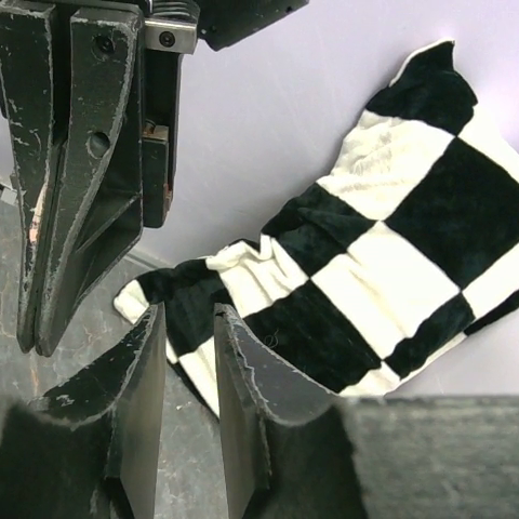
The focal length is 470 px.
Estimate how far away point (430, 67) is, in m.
0.609
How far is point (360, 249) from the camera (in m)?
0.637
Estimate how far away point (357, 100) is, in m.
0.667
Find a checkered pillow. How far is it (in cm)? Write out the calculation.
Location: (421, 240)
Edges: (193, 385), (512, 151)
Span in the image = √((512 - 193)² + (385 - 151)²) = 396 px
Actual span ≈ 54.6 cm
Distance from the camera = focal length · actual span / span in the image = 470 · 54.6 / 396 = 64.8 cm
